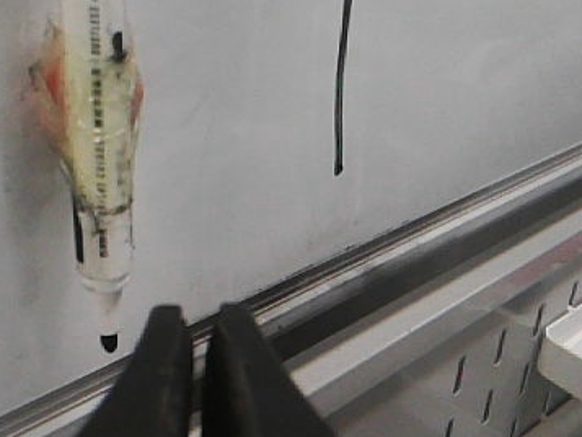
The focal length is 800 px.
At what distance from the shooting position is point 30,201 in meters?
0.201

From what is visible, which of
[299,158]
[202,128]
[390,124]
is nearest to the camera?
[202,128]

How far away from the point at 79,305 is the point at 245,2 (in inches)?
3.92

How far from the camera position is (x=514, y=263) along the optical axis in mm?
427

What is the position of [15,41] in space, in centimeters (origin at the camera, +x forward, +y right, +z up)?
(18.1, -6.5, 4.1)

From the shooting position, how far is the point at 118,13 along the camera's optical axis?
17.8 cm

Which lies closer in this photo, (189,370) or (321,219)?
(189,370)

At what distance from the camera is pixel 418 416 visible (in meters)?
0.432

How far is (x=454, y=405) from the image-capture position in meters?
0.460

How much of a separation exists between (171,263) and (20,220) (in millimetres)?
59

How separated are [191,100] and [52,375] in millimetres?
87

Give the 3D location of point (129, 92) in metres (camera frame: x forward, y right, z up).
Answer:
(0.191, -0.039, 0.031)

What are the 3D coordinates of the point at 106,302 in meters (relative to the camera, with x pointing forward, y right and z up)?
(0.215, -0.049, -0.023)

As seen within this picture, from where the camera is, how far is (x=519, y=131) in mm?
384

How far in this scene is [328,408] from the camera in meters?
0.335

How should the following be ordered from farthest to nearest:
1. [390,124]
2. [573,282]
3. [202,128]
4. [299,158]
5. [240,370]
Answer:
1. [573,282]
2. [390,124]
3. [299,158]
4. [202,128]
5. [240,370]

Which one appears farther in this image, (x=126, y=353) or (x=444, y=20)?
(x=444, y=20)

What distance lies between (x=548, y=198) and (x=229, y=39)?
0.245 metres

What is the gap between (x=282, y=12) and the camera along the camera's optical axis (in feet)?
0.801

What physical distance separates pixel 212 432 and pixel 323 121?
19.0 centimetres

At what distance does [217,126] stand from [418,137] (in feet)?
0.360

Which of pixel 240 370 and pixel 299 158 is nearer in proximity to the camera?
pixel 240 370

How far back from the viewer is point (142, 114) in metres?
0.215
